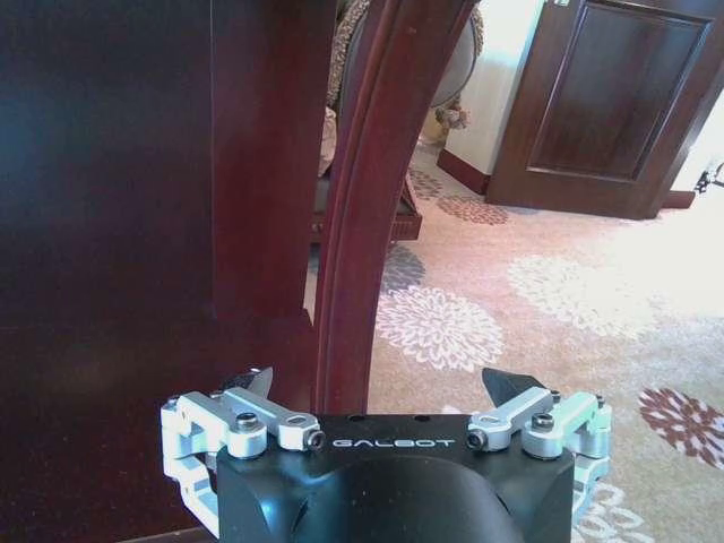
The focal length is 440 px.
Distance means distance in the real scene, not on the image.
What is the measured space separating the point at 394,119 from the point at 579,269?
4.329 ft

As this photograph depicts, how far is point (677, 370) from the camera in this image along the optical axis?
107.8 cm

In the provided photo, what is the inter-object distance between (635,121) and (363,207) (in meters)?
1.889

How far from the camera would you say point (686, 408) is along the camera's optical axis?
0.963 metres

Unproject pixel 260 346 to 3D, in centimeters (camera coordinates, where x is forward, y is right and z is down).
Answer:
(83.6, -18.2, 13.6)

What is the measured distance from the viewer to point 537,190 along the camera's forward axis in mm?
1899

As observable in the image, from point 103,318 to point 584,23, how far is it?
180.6 centimetres

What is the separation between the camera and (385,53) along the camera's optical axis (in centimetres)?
34.3

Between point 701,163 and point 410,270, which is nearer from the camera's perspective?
point 410,270

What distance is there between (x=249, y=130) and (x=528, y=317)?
2.823 ft

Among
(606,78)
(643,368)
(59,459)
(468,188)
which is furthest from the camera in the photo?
(468,188)

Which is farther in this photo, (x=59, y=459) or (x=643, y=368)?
(x=643, y=368)

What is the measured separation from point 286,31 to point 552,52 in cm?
137.3

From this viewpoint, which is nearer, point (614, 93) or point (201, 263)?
point (201, 263)

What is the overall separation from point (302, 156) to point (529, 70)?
4.289 feet

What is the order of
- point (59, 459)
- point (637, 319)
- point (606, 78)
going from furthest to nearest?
point (606, 78), point (637, 319), point (59, 459)

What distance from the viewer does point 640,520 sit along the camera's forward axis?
0.712 meters

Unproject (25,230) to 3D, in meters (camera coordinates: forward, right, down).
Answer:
(0.625, -0.474, -0.063)

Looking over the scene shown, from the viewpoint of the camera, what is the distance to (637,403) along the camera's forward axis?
0.953m

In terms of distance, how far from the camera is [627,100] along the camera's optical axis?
5.769ft

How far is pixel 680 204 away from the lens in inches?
92.13

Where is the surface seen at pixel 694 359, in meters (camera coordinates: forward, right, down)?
(1.134, 0.871, 0.219)

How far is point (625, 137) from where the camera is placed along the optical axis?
1846mm
